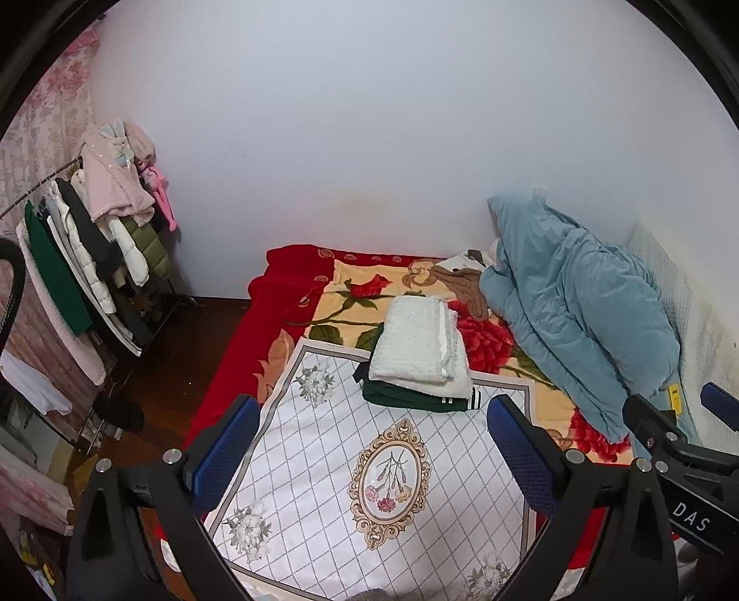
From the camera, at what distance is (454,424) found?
74.2 cm

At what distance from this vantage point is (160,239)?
1.32 meters

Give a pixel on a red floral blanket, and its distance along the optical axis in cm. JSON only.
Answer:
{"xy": [485, 342], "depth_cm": 94.4}

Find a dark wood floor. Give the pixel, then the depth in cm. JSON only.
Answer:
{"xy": [185, 361], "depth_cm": 138.2}

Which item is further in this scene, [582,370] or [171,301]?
[171,301]

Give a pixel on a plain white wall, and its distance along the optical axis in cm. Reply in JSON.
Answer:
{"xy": [370, 116], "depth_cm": 93.9}

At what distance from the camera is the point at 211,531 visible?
0.47 metres

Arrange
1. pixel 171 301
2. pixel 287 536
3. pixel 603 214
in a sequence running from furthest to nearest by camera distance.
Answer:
pixel 171 301 → pixel 603 214 → pixel 287 536

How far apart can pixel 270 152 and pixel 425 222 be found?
786 mm

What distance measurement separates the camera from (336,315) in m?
1.09

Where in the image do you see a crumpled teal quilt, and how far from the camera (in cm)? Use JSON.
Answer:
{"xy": [578, 315], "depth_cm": 80.0}

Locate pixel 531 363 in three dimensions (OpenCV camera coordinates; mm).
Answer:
(564, 178, 876)

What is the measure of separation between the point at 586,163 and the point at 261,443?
5.483 feet

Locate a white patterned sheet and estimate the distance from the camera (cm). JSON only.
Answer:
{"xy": [324, 463], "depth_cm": 65.8}

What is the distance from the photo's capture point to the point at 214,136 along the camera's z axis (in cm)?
98.8

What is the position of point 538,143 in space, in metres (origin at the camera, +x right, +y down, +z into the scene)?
(0.716, -0.722, 0.899)

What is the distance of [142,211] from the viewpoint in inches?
37.22

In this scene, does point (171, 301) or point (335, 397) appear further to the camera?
point (171, 301)

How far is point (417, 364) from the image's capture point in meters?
0.67

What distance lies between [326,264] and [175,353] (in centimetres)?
108.3

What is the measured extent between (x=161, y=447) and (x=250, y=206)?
129.3 centimetres

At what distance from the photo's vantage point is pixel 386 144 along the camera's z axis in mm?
1023
